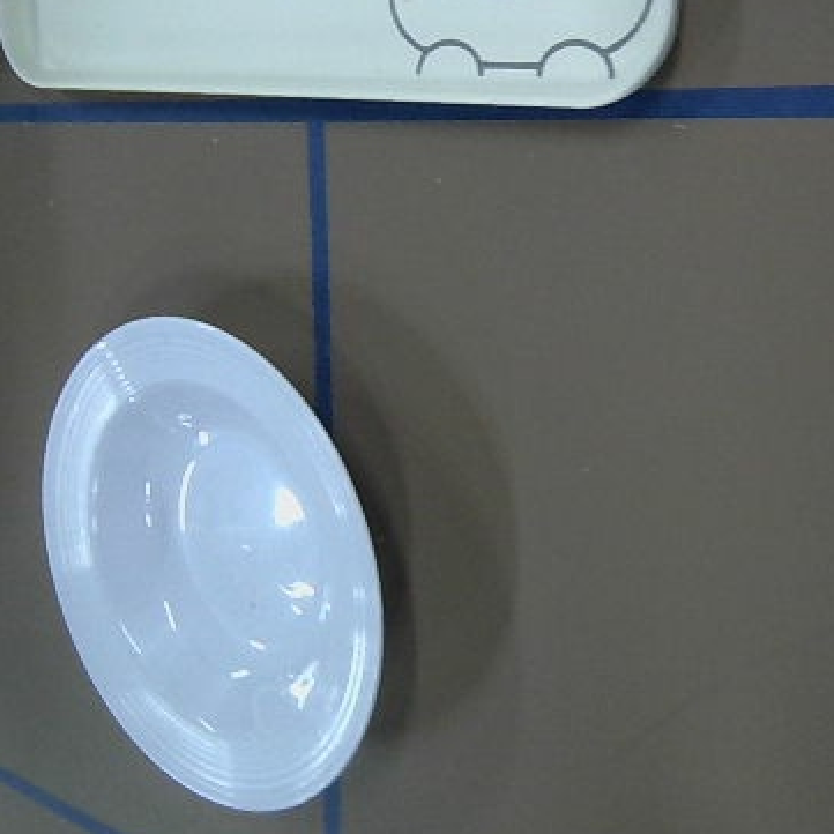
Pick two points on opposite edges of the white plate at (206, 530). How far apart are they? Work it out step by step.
Physical size ≈ 21.9 cm
Opposite edges: (133, 325), (293, 802)
Size in pixels = √((293 - 133)² + (802 - 325)²) = 503 px
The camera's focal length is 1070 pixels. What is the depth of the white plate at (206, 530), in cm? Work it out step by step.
Depth = focal length × physical size / size in pixels = 1070 × 21.9 / 503 = 46.6 cm
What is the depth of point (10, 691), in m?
0.637
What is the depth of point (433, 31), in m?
0.408
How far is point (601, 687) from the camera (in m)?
0.406
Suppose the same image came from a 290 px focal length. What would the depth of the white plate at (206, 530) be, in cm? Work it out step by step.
Depth = focal length × physical size / size in pixels = 290 × 21.9 / 503 = 12.6 cm
